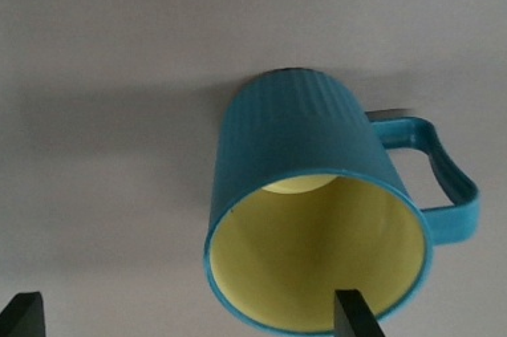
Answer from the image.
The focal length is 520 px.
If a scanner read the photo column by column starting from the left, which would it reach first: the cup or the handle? the cup
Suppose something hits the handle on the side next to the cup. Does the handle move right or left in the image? right
